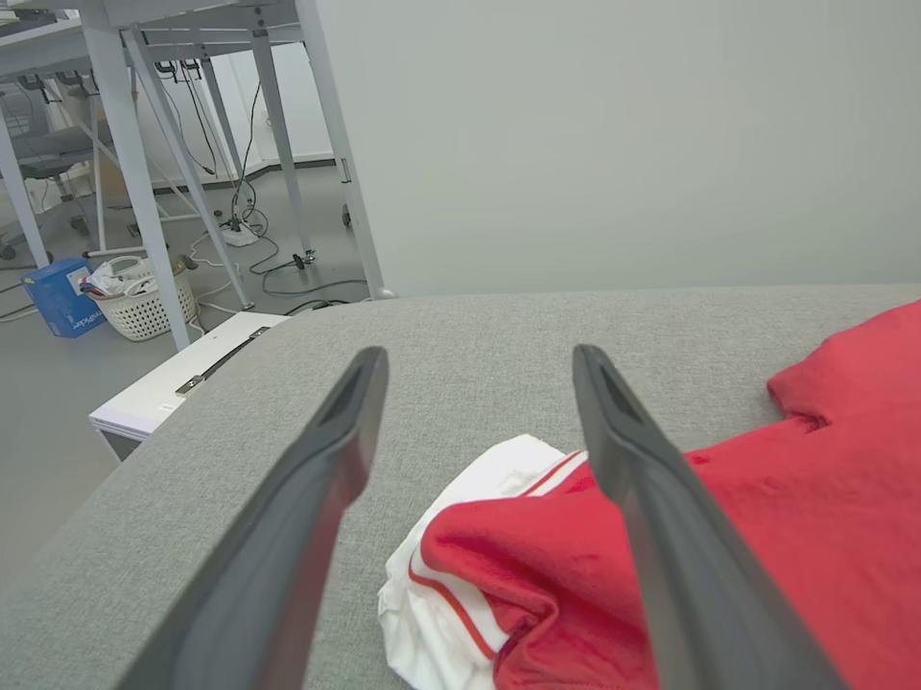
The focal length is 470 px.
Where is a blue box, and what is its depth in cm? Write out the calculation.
Location: (71, 312)
Edge pixels: (51, 264), (84, 331)
Size in pixels = √((84 − 51)² + (331 − 264)²) = 75 px
Physical size ≈ 21.0 cm
Distance = focal length × physical size ÷ size in pixels = 470 × 21.0 ÷ 75 = 131.6 cm
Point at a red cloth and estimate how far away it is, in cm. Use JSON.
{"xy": [894, 494], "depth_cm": 18.1}
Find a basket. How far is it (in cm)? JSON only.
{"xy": [135, 312], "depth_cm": 123.8}
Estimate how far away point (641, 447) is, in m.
0.077
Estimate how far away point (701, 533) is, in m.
0.061
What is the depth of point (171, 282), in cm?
101.8
